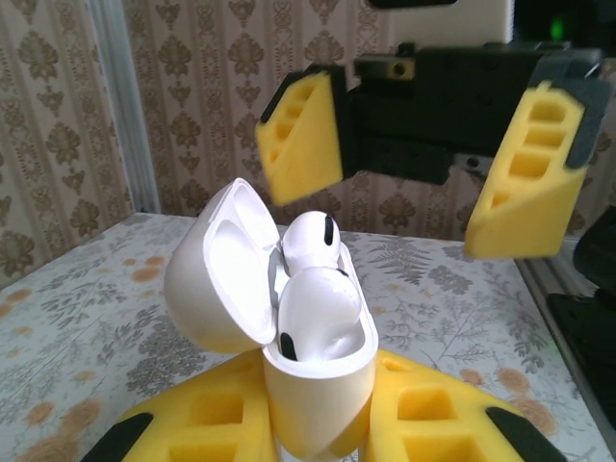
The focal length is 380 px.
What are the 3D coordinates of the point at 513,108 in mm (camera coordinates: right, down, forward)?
(85, -52, 156)

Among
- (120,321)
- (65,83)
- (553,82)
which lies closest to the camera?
(553,82)

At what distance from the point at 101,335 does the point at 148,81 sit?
0.512m

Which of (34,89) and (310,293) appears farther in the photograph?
(34,89)

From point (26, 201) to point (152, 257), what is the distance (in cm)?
21.1

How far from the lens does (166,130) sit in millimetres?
756

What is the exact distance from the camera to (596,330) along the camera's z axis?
1.236ft

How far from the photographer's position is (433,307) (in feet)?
1.535

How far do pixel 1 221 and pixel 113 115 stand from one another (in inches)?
11.52

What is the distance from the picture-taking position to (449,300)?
48.0 centimetres

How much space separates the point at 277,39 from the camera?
62.8 cm

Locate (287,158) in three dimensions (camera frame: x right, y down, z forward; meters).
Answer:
(-0.010, -0.031, 0.161)

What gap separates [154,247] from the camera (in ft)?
2.052

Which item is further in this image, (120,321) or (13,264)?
(13,264)

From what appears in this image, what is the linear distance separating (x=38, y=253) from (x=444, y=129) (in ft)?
2.184

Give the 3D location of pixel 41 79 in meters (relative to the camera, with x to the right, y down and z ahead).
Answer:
(-0.424, -0.240, 0.584)

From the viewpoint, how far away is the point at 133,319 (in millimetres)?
452

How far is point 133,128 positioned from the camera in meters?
0.750

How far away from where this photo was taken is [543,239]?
0.121 m

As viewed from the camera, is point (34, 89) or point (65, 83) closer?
point (34, 89)

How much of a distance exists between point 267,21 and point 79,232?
498 mm

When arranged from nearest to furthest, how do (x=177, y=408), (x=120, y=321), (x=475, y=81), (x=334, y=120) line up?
(x=177, y=408) < (x=475, y=81) < (x=334, y=120) < (x=120, y=321)

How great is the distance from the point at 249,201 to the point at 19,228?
2.103ft
